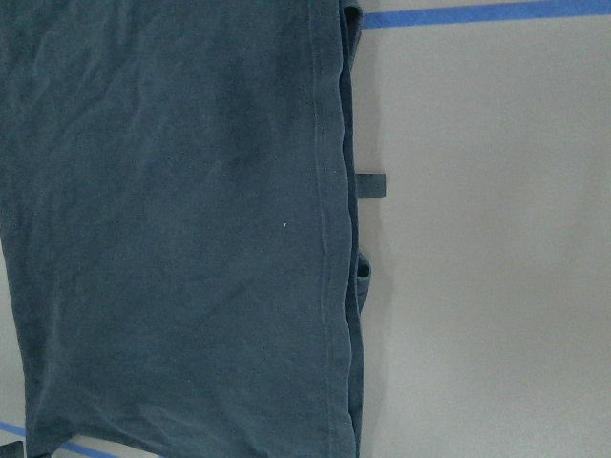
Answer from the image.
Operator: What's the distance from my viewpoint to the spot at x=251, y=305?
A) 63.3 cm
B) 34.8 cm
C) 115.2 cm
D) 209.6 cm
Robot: B)
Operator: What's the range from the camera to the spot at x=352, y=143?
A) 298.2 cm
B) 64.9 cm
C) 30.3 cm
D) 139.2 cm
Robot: C)
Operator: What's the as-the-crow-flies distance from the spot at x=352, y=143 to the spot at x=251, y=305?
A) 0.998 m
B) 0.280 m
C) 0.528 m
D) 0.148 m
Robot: D)
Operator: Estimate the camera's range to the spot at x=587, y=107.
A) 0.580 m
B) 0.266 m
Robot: B)
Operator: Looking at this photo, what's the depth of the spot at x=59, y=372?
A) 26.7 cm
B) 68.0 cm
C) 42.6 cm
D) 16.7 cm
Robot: C)
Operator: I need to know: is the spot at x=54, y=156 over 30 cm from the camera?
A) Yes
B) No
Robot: A)
